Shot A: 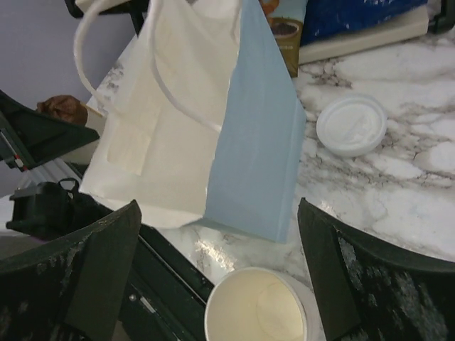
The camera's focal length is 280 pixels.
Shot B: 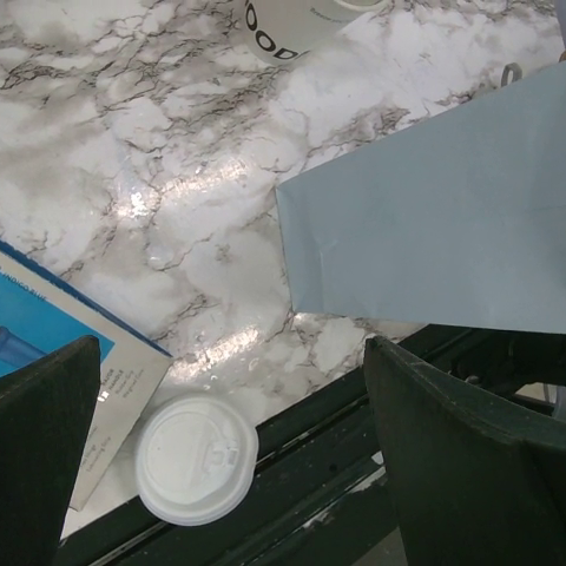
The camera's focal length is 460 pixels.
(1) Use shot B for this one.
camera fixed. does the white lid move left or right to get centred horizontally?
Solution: Right
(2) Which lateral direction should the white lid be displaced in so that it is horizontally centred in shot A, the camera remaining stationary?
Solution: Left
